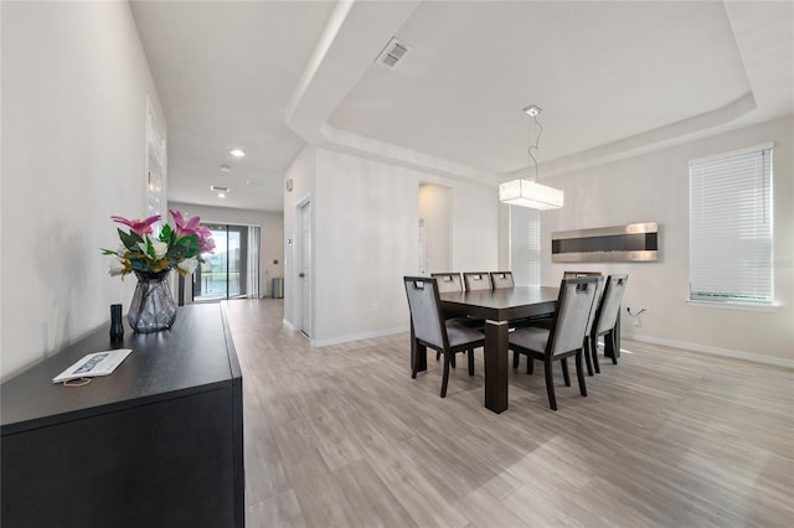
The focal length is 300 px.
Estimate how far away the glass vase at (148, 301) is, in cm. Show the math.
Edges: (151, 272), (151, 332)
Real span ≈ 25.1 cm
Span in pixels = 332 - 272 = 60 px
Depth = focal length * real span / span in pixels = 300 * 25.1 / 60 = 125.5 cm
